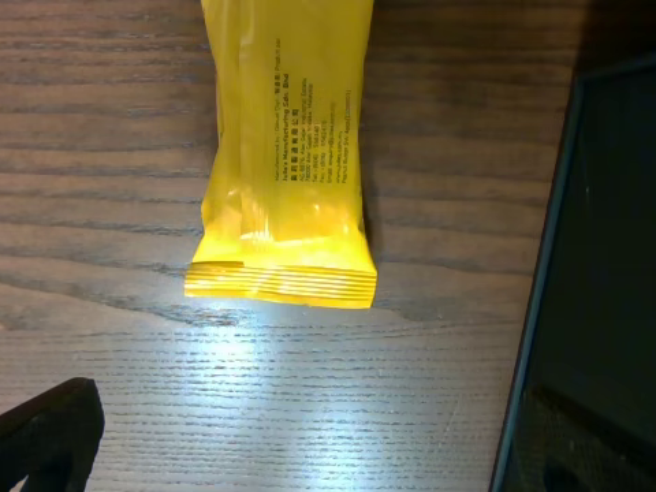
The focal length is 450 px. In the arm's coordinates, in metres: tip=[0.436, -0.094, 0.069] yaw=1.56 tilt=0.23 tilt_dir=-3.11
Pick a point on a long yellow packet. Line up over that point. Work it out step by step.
Long yellow packet: at (282, 253)
Going straight down, the gripper lands at: (304, 306)
Error right in the image: about -0.007 m
Error up in the image: about 0.019 m
Image right, in the arm's axes = (cos(yaw), sin(yaw)) = (cos(1.56), sin(1.56)) = (0.011, 1.000)
Image up, in the arm's axes = (-sin(yaw), cos(yaw)) = (-1.000, 0.011)
Move = error right * image right + error up * image up = -0.007 * (0.011, 1.000) + 0.019 * (-1.000, 0.011) = (-0.019, -0.007) m
Goal = tip + move = (0.436, -0.094) + (-0.019, -0.007) = (0.417, -0.101) m
Length of the move = sqrt((-0.019)^2 + (-0.007)^2) = 0.02025 m
Lined up before moving (within 0.02 m)? 0.02025 >= 0.02, so no
